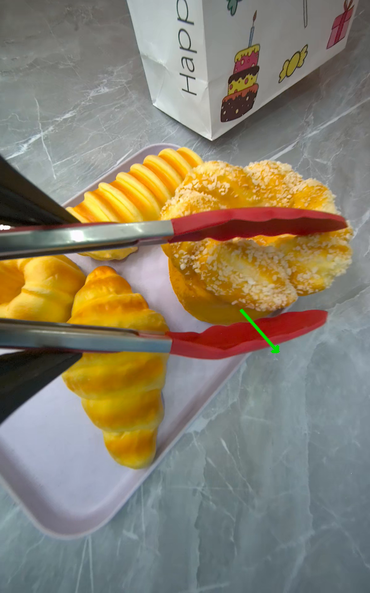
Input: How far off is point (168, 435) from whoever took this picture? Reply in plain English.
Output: In this image, the depth of point (168, 435) is roughly 163 millimetres.
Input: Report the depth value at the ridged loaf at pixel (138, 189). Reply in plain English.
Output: The ridged loaf at pixel (138, 189) appears at a camera distance of 183 millimetres.
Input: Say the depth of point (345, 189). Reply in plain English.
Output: From where the picture was taken, point (345, 189) is about 252 millimetres away.
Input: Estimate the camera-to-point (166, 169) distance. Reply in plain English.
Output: The z-distance from the camera to point (166, 169) is 189 millimetres.
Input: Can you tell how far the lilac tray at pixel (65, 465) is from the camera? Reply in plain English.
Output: In camera coordinates, the lilac tray at pixel (65, 465) has a depth of 158 millimetres.
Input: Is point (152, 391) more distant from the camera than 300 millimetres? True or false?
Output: False.
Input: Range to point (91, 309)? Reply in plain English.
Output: The depth of point (91, 309) is 151 millimetres.
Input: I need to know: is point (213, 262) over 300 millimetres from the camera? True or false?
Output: False.
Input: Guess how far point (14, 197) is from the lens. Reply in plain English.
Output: Point (14, 197) has a depth from the camera of 61 millimetres.
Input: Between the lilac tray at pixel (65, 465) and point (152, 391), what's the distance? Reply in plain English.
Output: The real-world distance between the lilac tray at pixel (65, 465) and point (152, 391) is approximately 90 millimetres.
